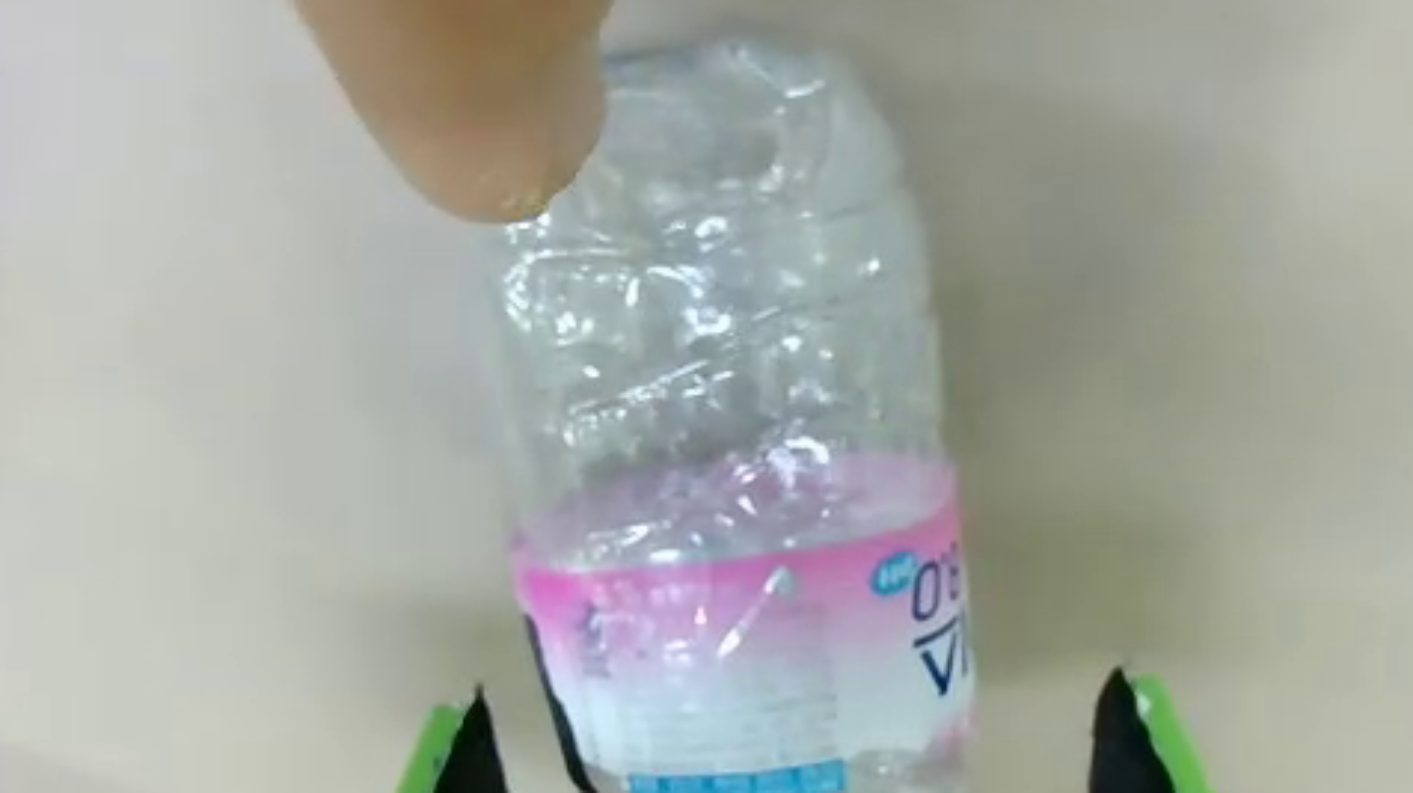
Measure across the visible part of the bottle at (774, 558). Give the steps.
Real size ≈ 5.1 cm
Edges: (518, 583), (959, 540)
Apparent size = sqrt((959 - 518)^2 + (583 - 540)^2) = 443 px
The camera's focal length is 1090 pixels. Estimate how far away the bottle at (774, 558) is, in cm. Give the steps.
Distance from the camera = focal length * real size / apparent size = 1090 * 5.1 / 443 = 12.5 cm
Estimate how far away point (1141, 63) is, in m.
0.147
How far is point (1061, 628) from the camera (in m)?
0.171
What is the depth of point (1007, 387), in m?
0.160
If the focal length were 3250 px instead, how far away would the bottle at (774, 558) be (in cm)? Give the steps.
Distance from the camera = focal length * real size / apparent size = 3250 * 5.1 / 443 = 37.4 cm
